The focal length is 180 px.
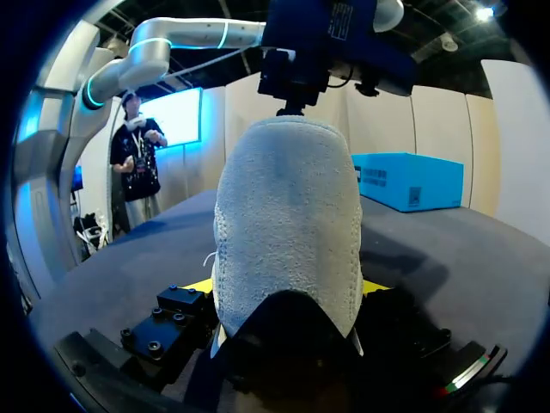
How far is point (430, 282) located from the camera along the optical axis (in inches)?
5.23

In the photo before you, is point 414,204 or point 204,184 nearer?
point 414,204

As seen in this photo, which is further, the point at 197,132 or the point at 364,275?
the point at 197,132

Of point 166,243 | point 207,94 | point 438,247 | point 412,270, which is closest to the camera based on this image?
point 412,270

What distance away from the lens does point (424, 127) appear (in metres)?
1.415

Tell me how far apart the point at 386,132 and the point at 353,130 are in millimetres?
373

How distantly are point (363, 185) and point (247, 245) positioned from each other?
57.2 cm

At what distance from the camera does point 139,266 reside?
0.176 metres

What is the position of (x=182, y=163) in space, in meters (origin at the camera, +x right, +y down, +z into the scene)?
(-1.149, -0.537, 1.707)

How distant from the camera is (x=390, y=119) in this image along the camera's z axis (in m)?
1.554

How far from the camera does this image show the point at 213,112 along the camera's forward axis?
1.695 metres

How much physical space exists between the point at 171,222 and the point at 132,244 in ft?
0.418

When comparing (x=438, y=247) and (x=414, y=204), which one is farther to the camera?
(x=414, y=204)

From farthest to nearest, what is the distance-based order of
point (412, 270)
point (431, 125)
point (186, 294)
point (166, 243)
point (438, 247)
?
point (431, 125), point (166, 243), point (438, 247), point (412, 270), point (186, 294)

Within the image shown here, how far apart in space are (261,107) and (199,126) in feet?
2.342

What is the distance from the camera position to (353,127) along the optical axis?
172.5 centimetres

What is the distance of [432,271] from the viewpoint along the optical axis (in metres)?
0.149

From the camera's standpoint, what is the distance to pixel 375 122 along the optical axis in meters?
1.624

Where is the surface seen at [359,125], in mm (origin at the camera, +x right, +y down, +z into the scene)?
(788, -939, 1692)

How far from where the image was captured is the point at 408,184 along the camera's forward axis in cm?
34.9

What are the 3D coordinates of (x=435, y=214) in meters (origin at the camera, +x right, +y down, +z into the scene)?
(0.366, 0.007, 0.336)

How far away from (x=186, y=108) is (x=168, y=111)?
0.767ft

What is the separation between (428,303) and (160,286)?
0.263 meters
